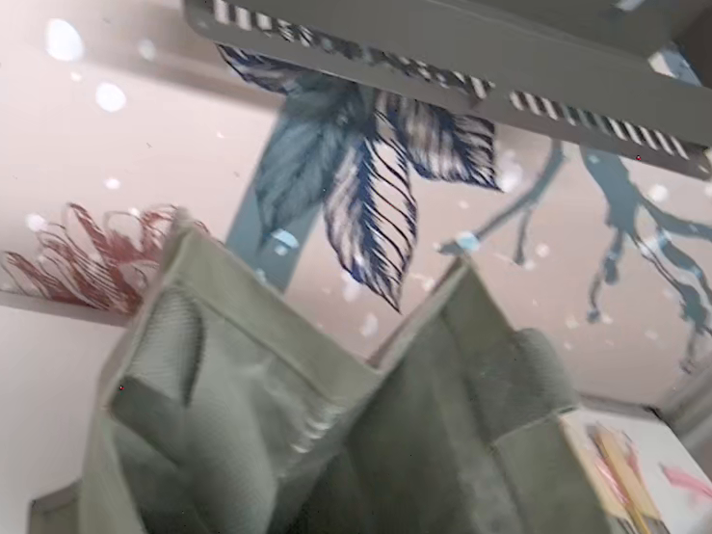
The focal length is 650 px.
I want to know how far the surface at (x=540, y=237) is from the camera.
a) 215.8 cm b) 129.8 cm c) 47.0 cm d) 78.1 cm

d

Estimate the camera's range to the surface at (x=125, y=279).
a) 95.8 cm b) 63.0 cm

b

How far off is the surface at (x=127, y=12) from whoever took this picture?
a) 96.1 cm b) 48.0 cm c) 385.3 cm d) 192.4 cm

b

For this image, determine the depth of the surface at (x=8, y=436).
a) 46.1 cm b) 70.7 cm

a

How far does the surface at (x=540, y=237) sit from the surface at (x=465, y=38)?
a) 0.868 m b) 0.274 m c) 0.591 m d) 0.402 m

d

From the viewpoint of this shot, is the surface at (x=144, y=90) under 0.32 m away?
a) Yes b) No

b

